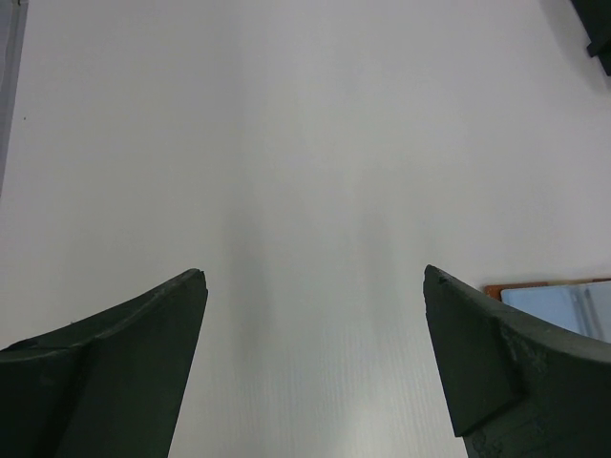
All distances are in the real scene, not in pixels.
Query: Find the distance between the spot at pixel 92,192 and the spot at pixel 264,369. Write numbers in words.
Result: Twenty-six centimetres
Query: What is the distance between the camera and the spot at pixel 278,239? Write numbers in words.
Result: Thirty-seven centimetres
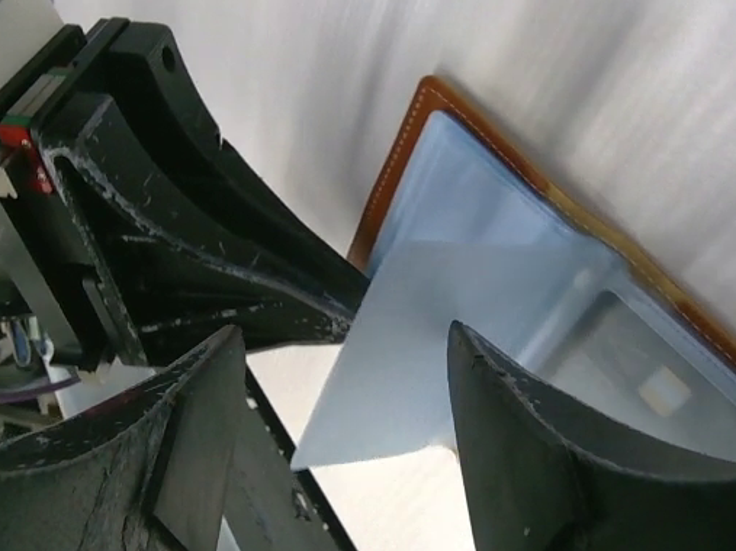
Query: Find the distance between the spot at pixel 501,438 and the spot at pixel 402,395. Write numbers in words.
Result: Seven centimetres
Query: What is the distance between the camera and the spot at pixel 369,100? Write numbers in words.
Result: Twenty-one centimetres
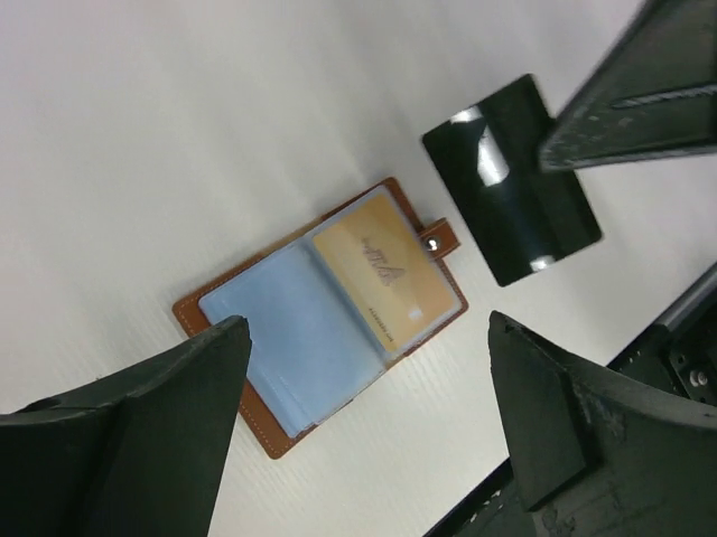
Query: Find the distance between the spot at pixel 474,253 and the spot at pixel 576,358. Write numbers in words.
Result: Twenty-one centimetres
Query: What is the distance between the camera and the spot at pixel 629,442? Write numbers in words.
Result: Seven centimetres
